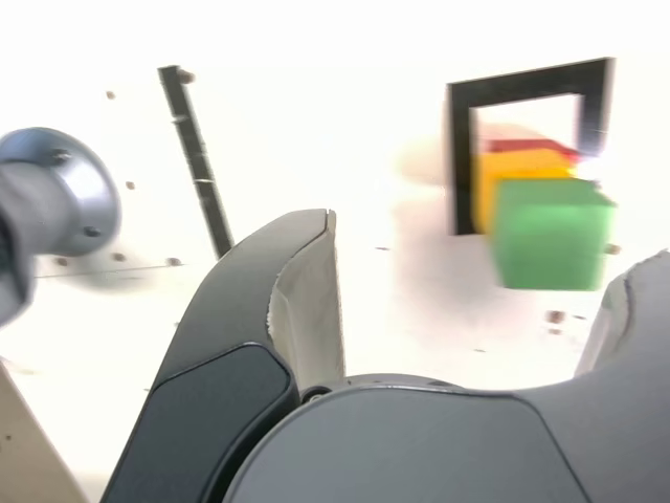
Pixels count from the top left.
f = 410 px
Input: Say the depth of the spot at pixel <517, 100>. Report lengths in millimetres. Number only.
Output: 257
Input: I need to know: is the spot at pixel <321, 136> over 510 millimeters from the camera?
Output: No
Input: Does the spot at pixel <176, 316> appear closer to the camera than the spot at pixel <198, 40> in this picture?
Output: No
